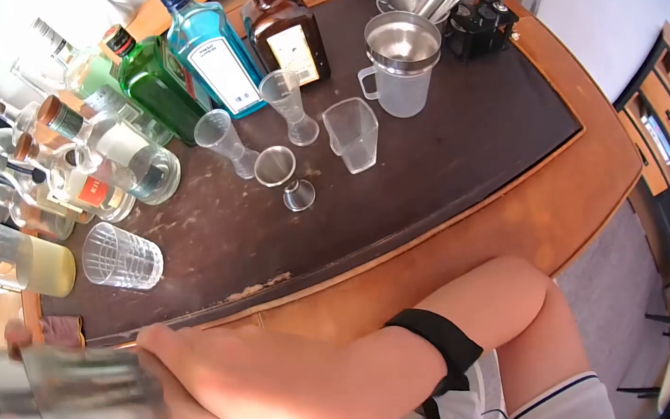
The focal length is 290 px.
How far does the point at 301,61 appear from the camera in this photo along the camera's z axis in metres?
0.345

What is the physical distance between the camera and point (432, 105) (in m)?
0.362

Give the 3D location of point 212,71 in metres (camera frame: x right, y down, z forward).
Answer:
(-0.144, -0.168, 0.299)

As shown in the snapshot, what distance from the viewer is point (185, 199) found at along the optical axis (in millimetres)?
385

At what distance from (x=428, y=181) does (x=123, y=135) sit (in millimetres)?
498

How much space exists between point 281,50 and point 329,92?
0.104m

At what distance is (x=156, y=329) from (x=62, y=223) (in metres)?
0.517

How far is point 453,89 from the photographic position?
1.199 ft

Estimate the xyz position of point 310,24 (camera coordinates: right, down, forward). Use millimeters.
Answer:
(-21, -223, 298)

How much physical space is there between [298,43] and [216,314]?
35.6cm

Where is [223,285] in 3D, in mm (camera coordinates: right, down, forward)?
(-135, 97, 333)

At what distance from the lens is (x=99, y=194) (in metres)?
0.322

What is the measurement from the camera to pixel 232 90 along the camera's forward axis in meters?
0.348

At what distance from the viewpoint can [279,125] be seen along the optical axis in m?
0.396

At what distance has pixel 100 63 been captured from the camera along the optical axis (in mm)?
246

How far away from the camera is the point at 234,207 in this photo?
0.366 metres
